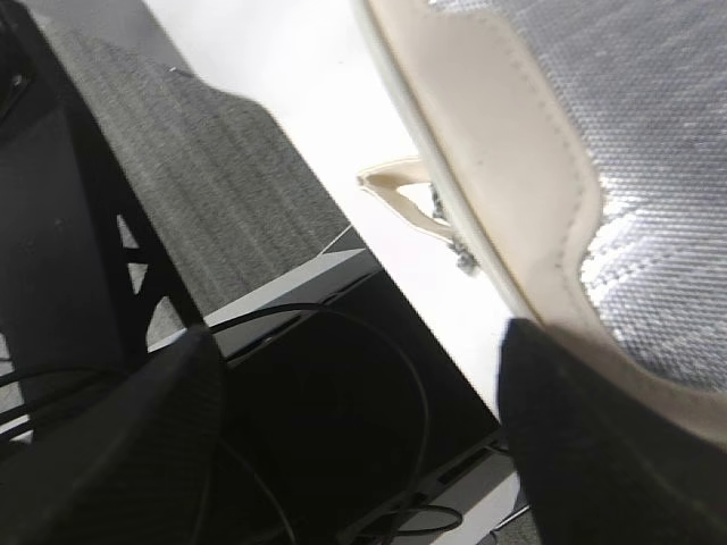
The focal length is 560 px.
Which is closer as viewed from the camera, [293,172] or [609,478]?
[609,478]

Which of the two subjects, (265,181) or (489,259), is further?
(265,181)

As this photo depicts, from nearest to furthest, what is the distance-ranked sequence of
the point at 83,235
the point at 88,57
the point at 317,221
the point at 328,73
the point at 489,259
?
the point at 489,259
the point at 328,73
the point at 83,235
the point at 317,221
the point at 88,57

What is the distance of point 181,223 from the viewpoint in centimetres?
149.1

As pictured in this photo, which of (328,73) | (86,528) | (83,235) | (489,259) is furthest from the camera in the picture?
(83,235)

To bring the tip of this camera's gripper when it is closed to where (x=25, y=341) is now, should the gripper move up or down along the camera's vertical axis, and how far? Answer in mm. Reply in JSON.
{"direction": "down", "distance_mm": 40}

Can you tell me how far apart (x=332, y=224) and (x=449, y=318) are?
1.01m

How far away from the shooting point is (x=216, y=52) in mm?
349

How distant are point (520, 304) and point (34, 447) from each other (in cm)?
10.0

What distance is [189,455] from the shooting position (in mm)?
103

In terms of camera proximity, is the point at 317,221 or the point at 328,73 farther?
the point at 317,221

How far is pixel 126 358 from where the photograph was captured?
373mm

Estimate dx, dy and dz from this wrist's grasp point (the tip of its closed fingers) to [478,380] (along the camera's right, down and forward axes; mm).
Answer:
(57, 38, 155)

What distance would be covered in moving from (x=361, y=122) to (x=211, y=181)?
1.21 metres

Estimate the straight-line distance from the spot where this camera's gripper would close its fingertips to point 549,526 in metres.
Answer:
0.05

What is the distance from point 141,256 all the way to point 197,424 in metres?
0.34

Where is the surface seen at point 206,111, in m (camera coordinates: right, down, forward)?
(-0.412, -0.361, 1.441)

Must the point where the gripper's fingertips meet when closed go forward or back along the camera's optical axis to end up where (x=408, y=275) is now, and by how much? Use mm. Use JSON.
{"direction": "forward", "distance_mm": 172}

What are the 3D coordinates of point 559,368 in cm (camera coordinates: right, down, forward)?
(3.3, 2.0, 9.6)

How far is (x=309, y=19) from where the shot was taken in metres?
0.32

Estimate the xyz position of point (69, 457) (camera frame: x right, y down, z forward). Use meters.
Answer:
(-0.038, 0.026, 0.072)

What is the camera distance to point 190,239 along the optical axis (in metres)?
1.48

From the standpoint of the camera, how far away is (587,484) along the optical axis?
0.266 feet

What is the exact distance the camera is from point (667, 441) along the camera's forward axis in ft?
0.25

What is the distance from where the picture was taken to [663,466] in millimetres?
69

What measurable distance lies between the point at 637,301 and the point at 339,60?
22.9 centimetres

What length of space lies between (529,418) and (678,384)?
0.04m
